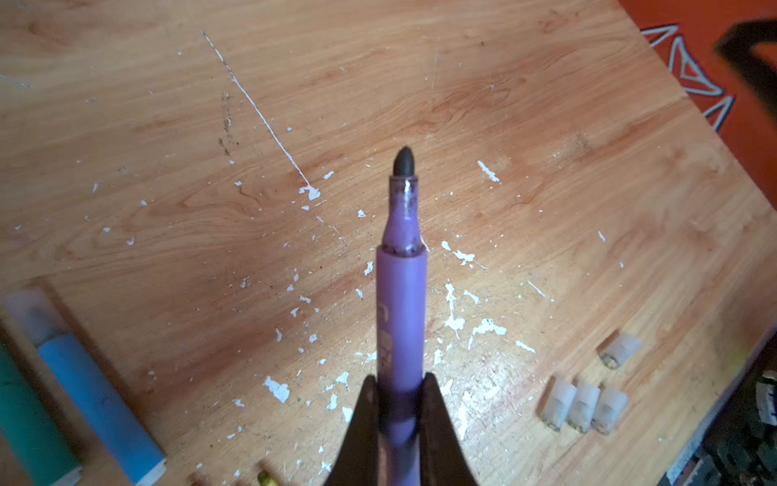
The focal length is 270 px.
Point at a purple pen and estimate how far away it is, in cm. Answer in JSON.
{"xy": [400, 262], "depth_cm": 7.2}
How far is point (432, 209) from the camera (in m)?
0.253
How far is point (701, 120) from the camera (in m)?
0.389
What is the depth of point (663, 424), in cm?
24.9
